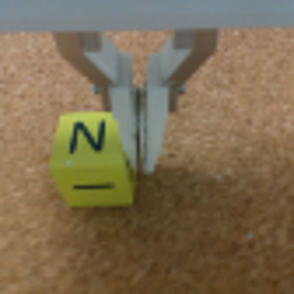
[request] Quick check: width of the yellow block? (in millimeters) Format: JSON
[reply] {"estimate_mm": 32}
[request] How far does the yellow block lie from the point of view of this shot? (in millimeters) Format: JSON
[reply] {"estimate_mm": 156}
